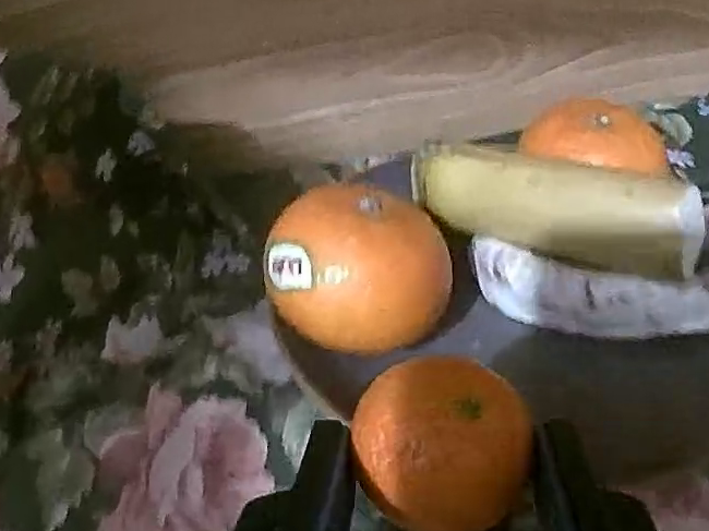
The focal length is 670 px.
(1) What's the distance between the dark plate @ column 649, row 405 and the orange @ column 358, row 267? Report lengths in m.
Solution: 0.112 m
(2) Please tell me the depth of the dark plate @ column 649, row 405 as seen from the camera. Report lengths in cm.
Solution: 22.5 cm
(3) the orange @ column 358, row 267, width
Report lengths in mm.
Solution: 60 mm
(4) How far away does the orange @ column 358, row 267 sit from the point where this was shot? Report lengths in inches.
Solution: 8.0 in
